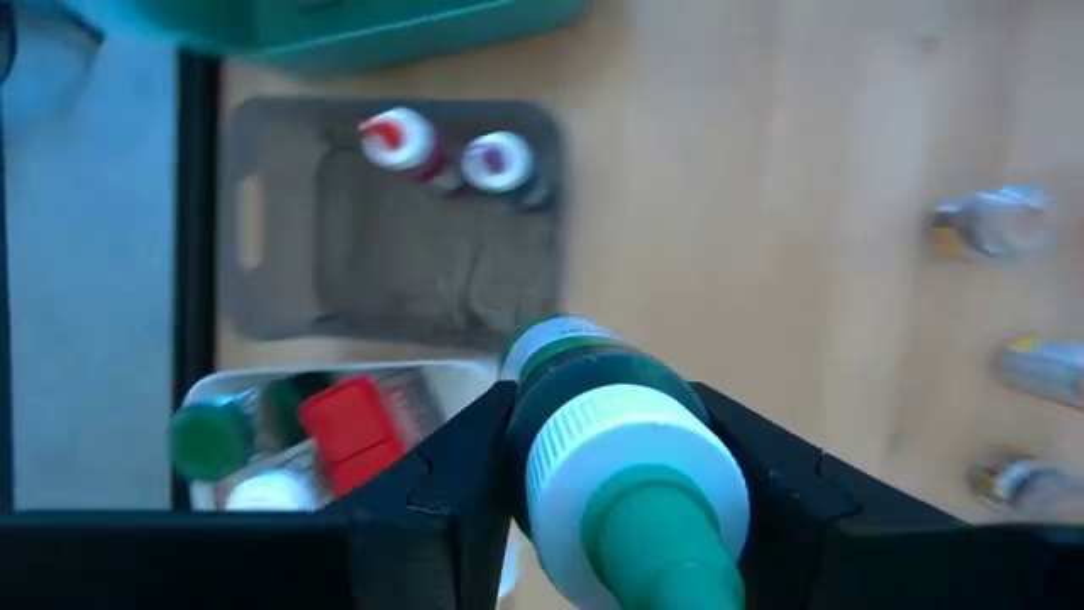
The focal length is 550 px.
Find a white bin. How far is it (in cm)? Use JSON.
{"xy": [339, 431], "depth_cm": 30.4}
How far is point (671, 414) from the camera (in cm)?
7.1
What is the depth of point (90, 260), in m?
0.420
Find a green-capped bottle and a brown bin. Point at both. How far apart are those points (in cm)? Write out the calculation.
Green-capped bottle: pixel (619, 475), depth: about 6.7 cm
Brown bin: pixel (398, 221), depth: about 38.1 cm
Offset across the image: about 13.9 cm
Depth offset = 38.1 - 6.7 = 31.4 cm
Distance = sqrt(offset across the image^2 + depth offset^2) = sqrt(13.9^2 + 31.4^2) = 34.3 cm
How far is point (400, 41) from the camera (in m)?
0.321
